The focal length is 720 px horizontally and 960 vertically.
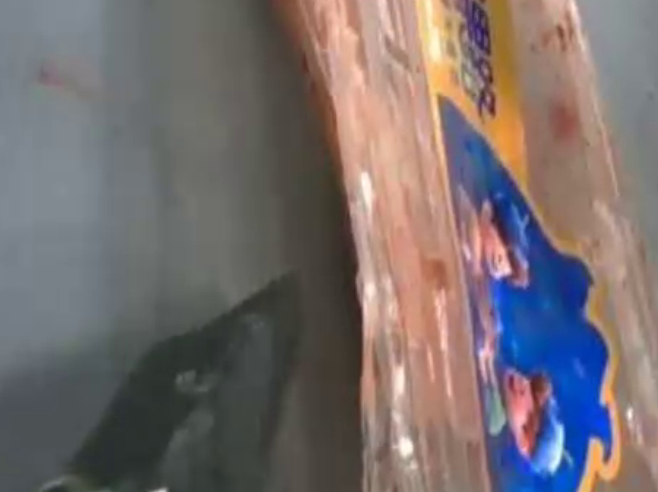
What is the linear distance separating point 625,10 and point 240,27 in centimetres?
25.9

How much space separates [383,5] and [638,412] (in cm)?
8.1

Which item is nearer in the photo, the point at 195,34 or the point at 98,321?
the point at 98,321

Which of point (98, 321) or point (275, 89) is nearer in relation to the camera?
point (98, 321)

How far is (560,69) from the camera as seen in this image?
0.17 meters

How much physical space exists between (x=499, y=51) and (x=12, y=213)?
9.5 cm

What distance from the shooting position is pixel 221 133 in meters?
0.16

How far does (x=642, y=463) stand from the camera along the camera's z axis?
13.5 centimetres

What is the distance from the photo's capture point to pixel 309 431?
0.14m

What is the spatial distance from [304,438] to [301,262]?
0.03 m

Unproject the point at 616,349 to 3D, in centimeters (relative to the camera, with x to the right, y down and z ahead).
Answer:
(6.1, 1.6, 14.3)

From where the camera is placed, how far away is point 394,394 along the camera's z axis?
4.18 inches

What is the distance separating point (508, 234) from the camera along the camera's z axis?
0.440 feet

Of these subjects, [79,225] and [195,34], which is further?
[195,34]

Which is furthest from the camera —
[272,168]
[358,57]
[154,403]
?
[272,168]

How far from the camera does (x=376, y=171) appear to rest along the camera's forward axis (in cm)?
11.9

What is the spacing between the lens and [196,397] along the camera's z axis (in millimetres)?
102

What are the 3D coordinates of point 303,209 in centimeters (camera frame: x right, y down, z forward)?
(-0.5, -0.6, 16.7)

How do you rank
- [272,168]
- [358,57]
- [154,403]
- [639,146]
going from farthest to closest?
1. [639,146]
2. [272,168]
3. [358,57]
4. [154,403]

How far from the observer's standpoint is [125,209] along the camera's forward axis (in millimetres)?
141

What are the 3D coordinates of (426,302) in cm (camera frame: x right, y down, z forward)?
(1.6, 0.7, 11.4)
